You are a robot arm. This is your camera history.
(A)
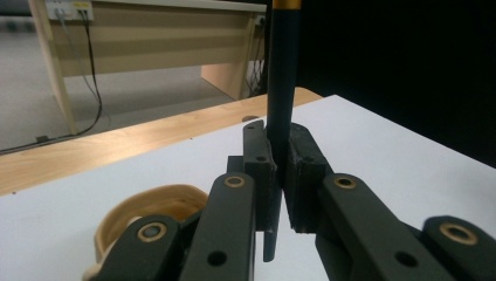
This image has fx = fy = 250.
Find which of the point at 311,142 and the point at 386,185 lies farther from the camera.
The point at 386,185.

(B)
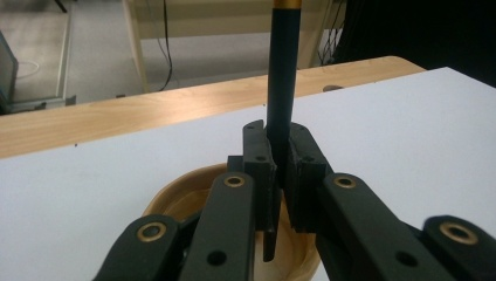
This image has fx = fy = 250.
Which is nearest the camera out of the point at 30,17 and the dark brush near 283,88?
The dark brush near 283,88.

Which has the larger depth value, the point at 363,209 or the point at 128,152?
The point at 128,152.

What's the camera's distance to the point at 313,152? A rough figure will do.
~9 cm.

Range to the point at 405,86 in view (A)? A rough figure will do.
~88 cm.

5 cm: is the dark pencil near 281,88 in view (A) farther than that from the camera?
Yes.

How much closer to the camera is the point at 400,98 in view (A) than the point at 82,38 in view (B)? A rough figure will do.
121 cm.

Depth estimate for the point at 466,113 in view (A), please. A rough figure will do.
~74 cm.

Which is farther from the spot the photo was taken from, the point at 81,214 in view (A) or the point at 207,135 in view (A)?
The point at 207,135 in view (A).

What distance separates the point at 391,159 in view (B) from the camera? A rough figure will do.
~26 cm.

